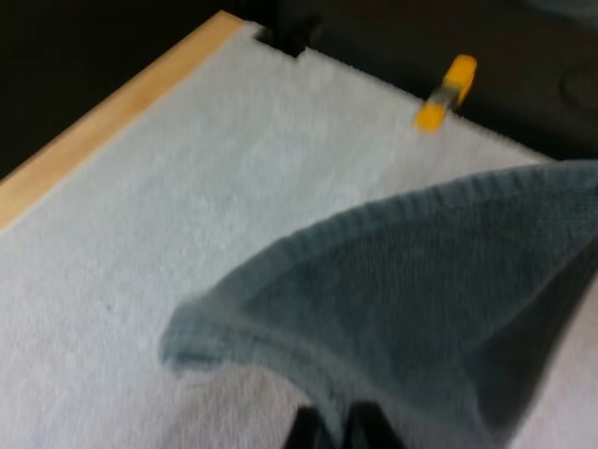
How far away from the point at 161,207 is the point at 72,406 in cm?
18.1

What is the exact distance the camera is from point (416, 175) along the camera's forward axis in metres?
0.536

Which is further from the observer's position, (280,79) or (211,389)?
(280,79)

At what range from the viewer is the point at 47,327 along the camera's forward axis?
456mm

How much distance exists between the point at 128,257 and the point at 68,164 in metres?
0.134

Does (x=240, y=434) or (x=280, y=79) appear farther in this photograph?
(x=280, y=79)

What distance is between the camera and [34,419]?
0.419 meters

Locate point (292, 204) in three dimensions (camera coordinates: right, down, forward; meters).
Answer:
(-0.016, -0.027, 0.508)

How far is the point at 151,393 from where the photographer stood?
0.429 meters

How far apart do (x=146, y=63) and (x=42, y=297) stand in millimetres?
299

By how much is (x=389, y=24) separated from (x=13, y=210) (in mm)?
458

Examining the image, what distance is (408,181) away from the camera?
532 millimetres

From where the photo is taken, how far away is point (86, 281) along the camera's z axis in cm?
47.6

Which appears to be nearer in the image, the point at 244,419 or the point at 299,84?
the point at 244,419

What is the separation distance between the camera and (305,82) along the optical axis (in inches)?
23.21

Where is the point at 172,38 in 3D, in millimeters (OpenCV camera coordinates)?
(-159, -225, 659)

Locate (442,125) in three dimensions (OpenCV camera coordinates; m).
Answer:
(0.131, -0.109, 0.571)

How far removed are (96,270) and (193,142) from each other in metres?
0.155

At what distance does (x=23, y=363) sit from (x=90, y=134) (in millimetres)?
238

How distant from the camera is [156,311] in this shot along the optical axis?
46.3 cm

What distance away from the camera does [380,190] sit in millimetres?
525
